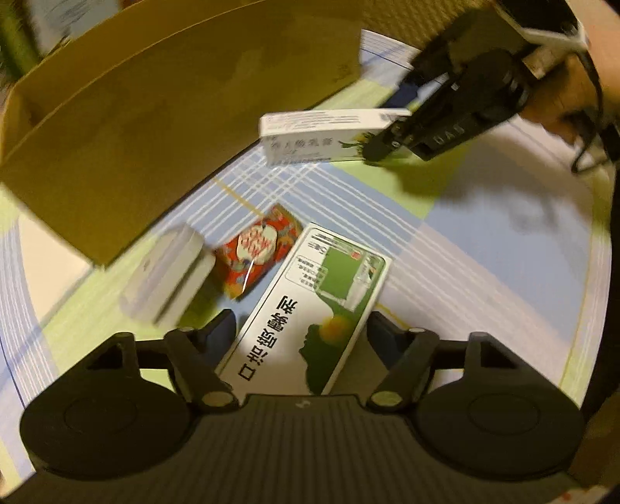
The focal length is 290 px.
What's the depth of the point at (x=190, y=58) in this frame?
Options: 143 mm | 73 mm
=> 143 mm
What's the depth of the adapter near (x=167, y=271) in this frame?
Options: 130 mm | 56 mm | 37 mm | 85 mm
=> 130 mm
What's the depth of the tablecloth near (x=503, y=248) in this frame?
Options: 81 mm | 174 mm
=> 174 mm
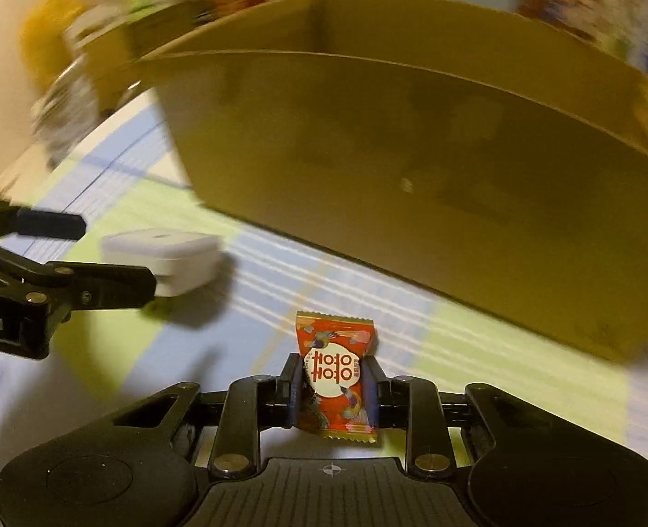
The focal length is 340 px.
What's the depth of the point at (x=439, y=318) in this frame?
Options: 91 mm | 692 mm | 179 mm | 352 mm
=> 179 mm
What's the depth of the candy packet near (x=335, y=377) in this frame?
Options: 195 mm | 127 mm | 299 mm | 82 mm
=> 127 mm
What's the depth of the point at (x=452, y=89) in this frame?
Options: 46 mm | 96 mm
=> 96 mm
